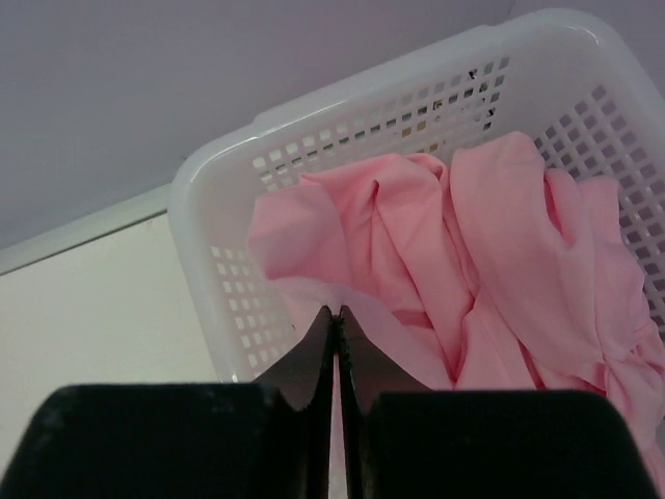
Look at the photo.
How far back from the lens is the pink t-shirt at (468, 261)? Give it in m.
0.26 m.
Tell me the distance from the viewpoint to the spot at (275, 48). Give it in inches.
10 in from the camera.
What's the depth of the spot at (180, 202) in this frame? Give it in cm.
It's about 21 cm away.
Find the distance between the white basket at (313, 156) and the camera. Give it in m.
I'd estimate 0.25 m.
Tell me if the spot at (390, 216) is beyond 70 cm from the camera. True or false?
False
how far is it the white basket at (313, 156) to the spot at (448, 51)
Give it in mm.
roughly 95 mm
